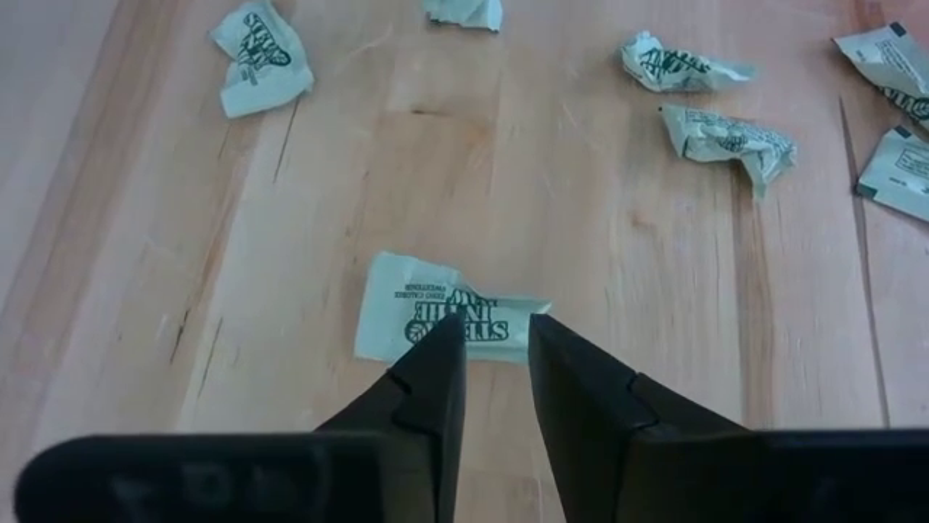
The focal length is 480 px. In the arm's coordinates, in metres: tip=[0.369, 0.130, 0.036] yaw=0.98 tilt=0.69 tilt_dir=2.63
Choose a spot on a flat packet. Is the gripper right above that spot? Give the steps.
Flat packet: pixel (421, 313)
Spot straight below the gripper: (503, 360)
Gap right in the image ≈ -0.026 m
Gap up in the image ≈ 0.015 m
Image right, in the arm's axes = (cos(yaw), sin(yaw)) = (cos(0.98), sin(0.98)) = (0.557, 0.830)
Image up, in the arm's axes = (-sin(yaw), cos(yaw)) = (-0.830, 0.557)
Move = gap right * image right + gap up * image up = -0.026 * (0.557, 0.830) + 0.015 * (-0.830, 0.557) = (-0.027, -0.013) m
New position = tip + move = (0.369, 0.130) + (-0.027, -0.013) = (0.342, 0.117) m
Distance to move = sqrt((-0.027)^2 + (-0.013)^2) = 0.030 m
Lined up (within 0.02 m)? 0.030 >= 0.02, so no
